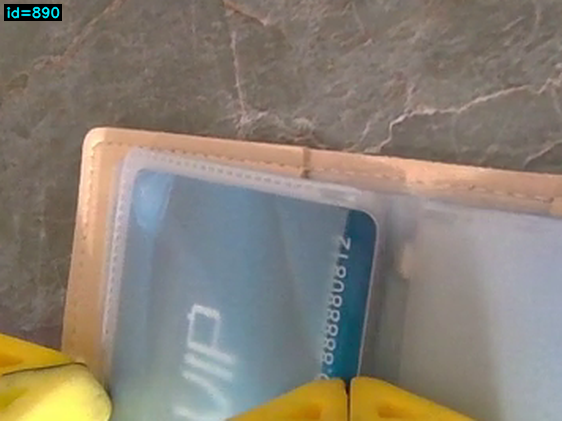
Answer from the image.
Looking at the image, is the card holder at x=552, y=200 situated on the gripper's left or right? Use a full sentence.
With respect to the fingers, the card holder at x=552, y=200 is located on the right.
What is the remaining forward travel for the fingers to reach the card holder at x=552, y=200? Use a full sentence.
The card holder at x=552, y=200 lies ahead of the gripper tips, along the gripper axis, by 0.9cm.
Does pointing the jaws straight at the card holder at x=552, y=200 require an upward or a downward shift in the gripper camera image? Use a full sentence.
From the wrist cam's viewpoint, getting the tool on the card holder at x=552, y=200 means going up.
